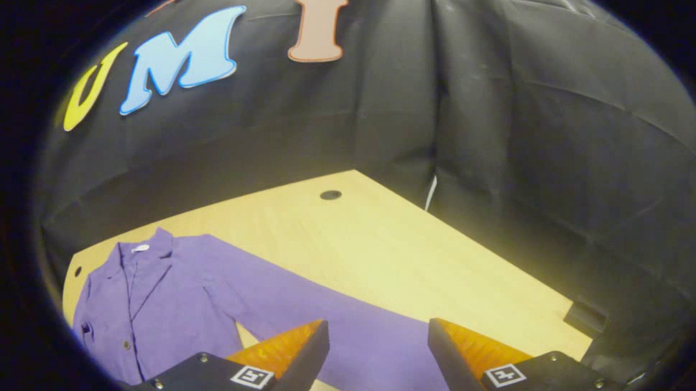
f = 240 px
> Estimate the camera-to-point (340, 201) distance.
52.8cm
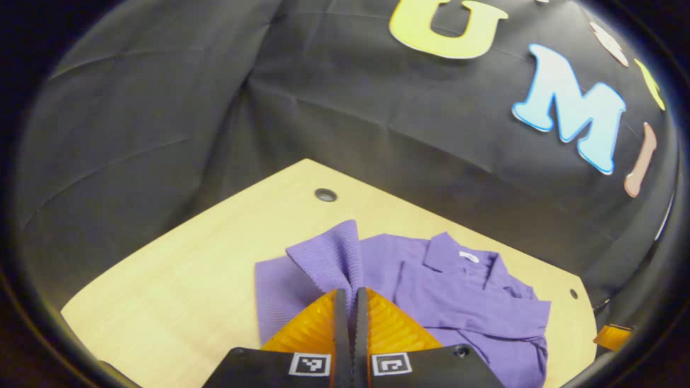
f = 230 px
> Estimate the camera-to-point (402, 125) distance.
60.0cm
